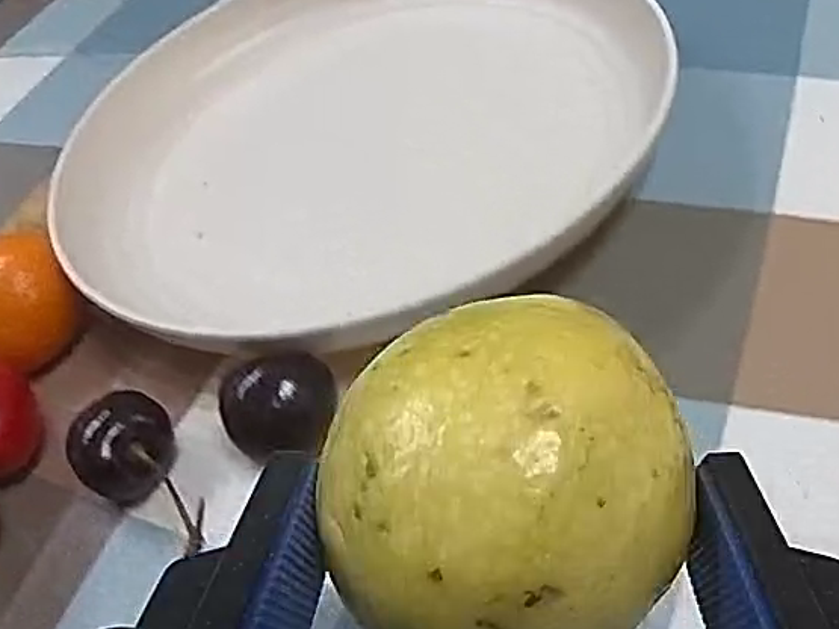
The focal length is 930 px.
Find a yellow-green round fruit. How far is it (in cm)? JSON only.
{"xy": [507, 477], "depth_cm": 9.9}
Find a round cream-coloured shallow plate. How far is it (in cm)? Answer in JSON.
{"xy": [372, 142], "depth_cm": 34.3}
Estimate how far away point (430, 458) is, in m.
0.102
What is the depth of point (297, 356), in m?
0.242
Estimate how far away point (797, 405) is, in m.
0.231
